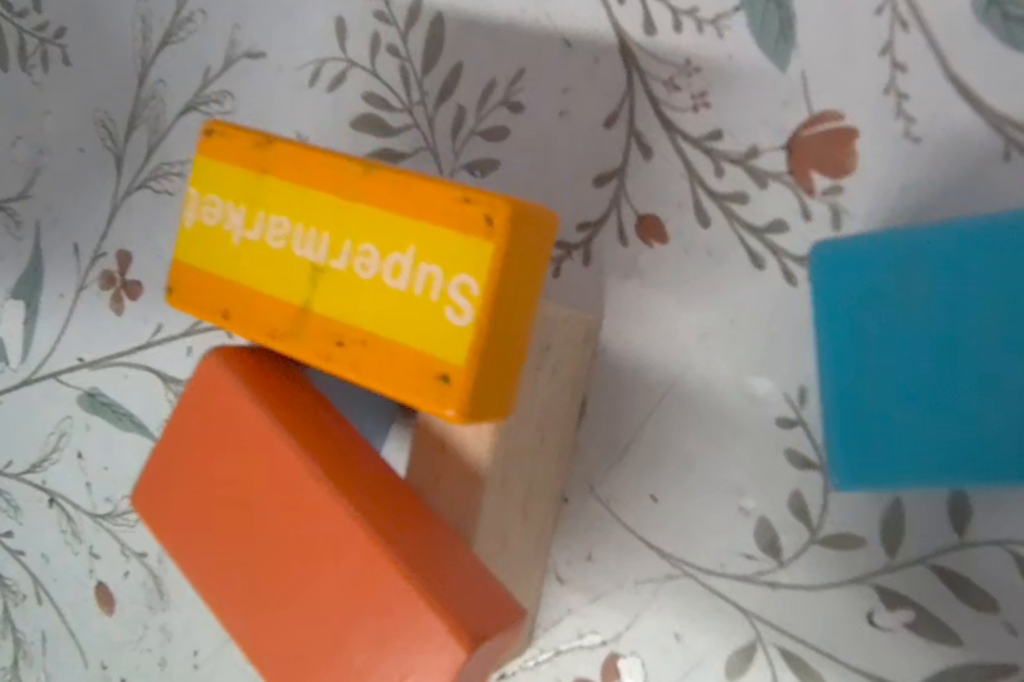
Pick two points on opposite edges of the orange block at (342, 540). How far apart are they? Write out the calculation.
Real size ≈ 3.2 cm
Edge pixels: (233, 635), (407, 484)
Size in pixels = sqrt((407 - 233)^2 + (635 - 484)^2) = 230 px
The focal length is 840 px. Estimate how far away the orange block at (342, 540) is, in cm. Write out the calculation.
Distance = focal length * real size / size in pixels = 840 * 3.2 / 230 = 11.7 cm
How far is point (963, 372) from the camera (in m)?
0.098
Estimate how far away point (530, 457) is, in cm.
13.6
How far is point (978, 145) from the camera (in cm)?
12.5
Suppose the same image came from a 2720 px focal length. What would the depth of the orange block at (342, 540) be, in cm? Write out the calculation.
Distance = focal length * real size / size in pixels = 2720 * 3.2 / 230 = 37.8 cm
